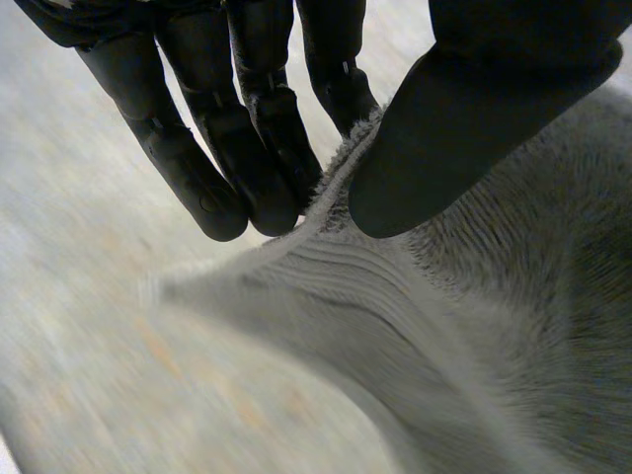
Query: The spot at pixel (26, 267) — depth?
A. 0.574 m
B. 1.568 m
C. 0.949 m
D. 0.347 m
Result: A.
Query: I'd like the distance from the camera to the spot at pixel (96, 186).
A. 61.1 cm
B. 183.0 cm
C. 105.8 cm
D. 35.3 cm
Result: A.
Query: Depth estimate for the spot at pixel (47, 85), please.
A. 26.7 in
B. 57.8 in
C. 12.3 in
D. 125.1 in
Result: A.
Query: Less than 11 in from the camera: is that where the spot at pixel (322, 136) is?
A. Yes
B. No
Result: B.
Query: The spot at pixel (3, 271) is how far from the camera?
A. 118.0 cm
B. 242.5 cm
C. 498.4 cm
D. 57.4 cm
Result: D.
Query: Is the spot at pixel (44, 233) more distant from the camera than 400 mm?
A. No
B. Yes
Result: B.
